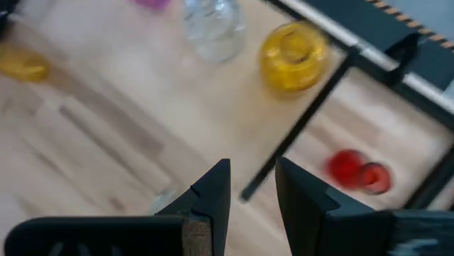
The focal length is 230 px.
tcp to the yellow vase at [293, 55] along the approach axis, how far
4.5 inches in the pointing direction.
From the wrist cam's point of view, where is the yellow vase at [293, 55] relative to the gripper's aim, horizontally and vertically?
Adjust 1.7 inches to the right and 1.7 inches up.
